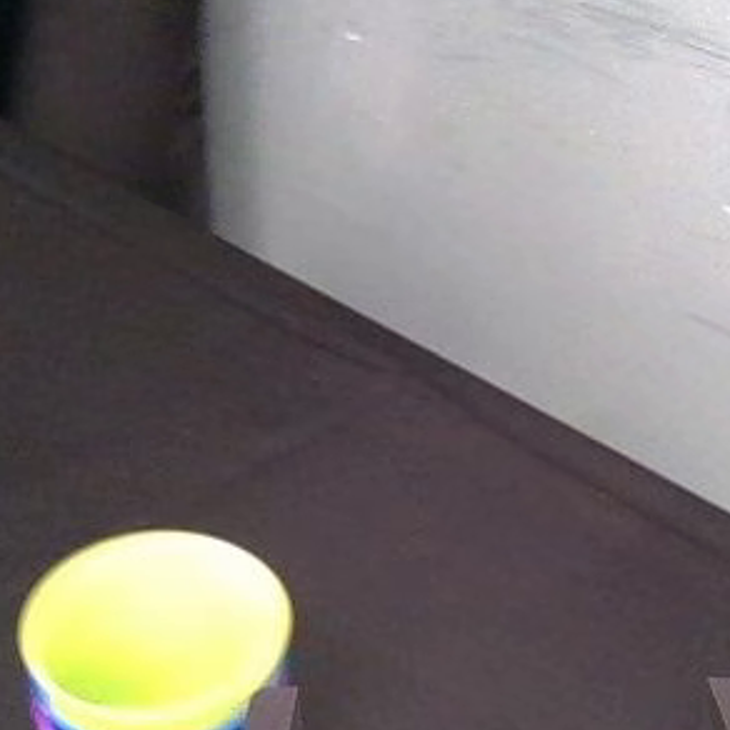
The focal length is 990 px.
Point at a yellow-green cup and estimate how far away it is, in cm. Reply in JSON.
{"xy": [156, 631], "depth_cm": 27.4}
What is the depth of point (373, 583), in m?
0.413
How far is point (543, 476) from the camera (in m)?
0.487
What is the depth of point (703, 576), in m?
0.437
